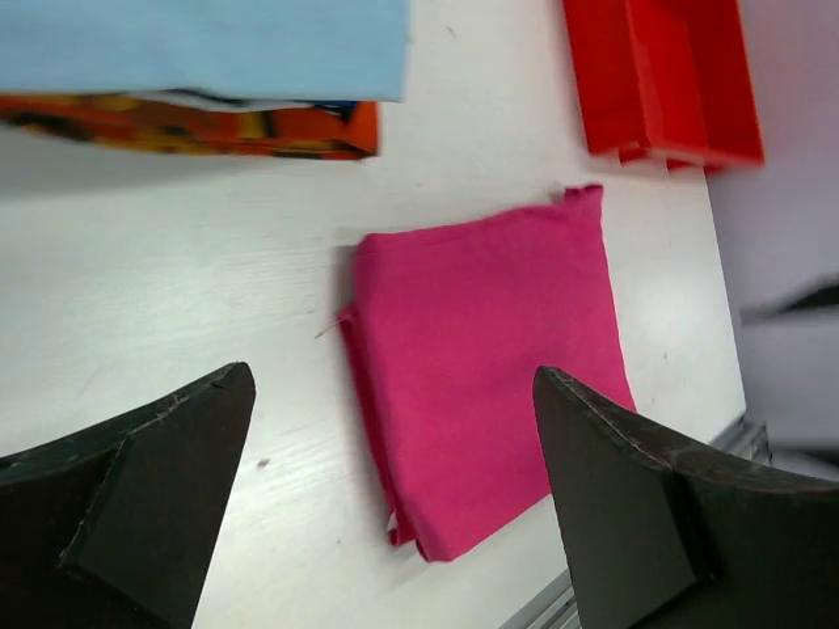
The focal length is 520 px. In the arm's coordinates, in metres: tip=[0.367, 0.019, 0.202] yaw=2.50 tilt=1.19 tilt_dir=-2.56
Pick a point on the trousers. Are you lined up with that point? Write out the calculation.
Trousers: pixel (485, 380)
Going straight down, the gripper lands at: (188, 391)
Error right in the picture ≈ 0.225 m
Error up in the picture ≈ 0.015 m
Picture right, in the arm's axes = (cos(yaw), sin(yaw)) = (cos(2.50), sin(2.50)) = (-0.801, 0.598)
Picture up, in the arm's axes = (-sin(yaw), cos(yaw)) = (-0.598, -0.801)
Move = error right × picture right + error up × picture up = 0.225 × (-0.801, 0.598) + 0.015 × (-0.598, -0.801) = (-0.189, 0.123) m
New position = tip + move = (0.367, 0.019) + (-0.189, 0.123) = (0.178, 0.142) m
Length of the move = √((-0.189)² + 0.123²) = 0.225 m
Lined up (within 0.02 m)? 0.225 ≥ 0.02, so no
